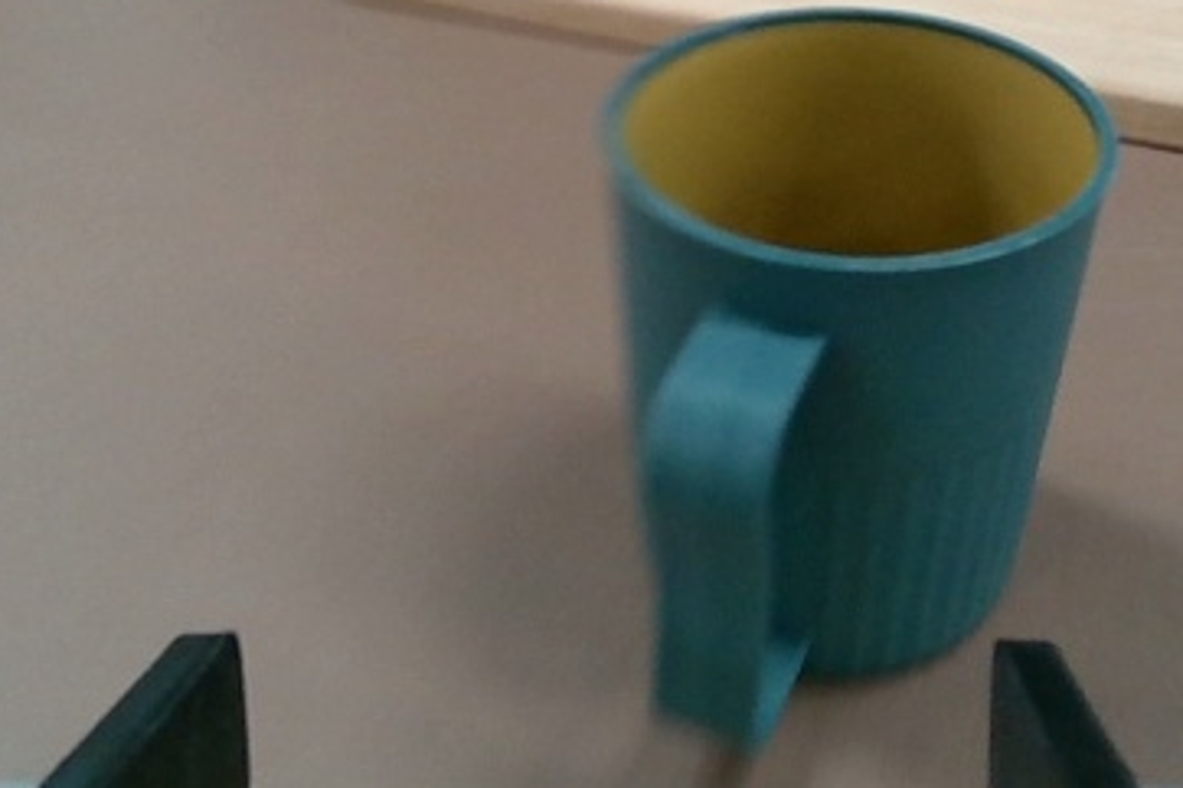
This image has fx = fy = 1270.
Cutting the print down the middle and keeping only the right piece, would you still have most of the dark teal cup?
yes
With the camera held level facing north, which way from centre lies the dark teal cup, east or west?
east
